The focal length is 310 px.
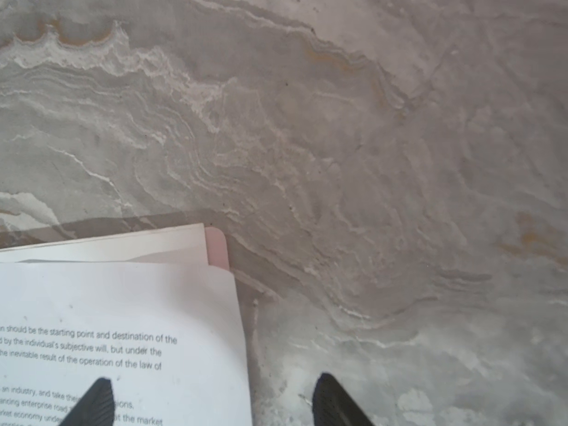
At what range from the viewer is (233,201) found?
12.8 cm

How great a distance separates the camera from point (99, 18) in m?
0.12

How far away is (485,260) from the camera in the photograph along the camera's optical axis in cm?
13.5

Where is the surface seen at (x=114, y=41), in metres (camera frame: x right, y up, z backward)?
(-0.074, 0.071, -0.123)

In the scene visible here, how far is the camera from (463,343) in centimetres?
13.5

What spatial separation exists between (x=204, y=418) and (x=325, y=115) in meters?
0.13

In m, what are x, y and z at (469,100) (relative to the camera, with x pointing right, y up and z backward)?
(0.064, 0.038, -0.133)

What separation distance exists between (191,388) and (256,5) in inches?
5.94

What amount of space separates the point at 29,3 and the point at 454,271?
0.688 feet

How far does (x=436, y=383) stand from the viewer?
0.13 metres

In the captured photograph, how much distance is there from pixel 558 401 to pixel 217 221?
0.447ft

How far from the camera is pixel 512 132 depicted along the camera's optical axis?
134 mm

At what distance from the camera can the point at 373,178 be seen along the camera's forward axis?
0.431 ft

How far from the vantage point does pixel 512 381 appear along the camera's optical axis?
5.35 inches

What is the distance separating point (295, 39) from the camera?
0.13 meters

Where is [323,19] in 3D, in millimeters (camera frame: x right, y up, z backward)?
(14, 71, -129)

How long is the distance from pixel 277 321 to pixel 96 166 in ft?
0.33

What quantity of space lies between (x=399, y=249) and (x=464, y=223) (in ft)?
0.08
